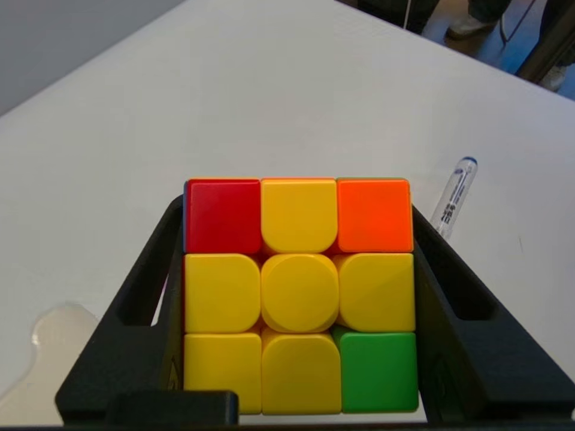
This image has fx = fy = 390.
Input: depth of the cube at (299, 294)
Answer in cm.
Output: 9.6 centimeters
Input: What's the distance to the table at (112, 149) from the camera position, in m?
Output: 0.315 meters
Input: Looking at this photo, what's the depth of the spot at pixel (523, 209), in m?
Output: 0.322 meters
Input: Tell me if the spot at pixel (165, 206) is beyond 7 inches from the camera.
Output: yes
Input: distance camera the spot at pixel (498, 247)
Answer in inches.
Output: 11.8 inches
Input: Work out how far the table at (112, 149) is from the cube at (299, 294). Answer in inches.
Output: 10.9 inches
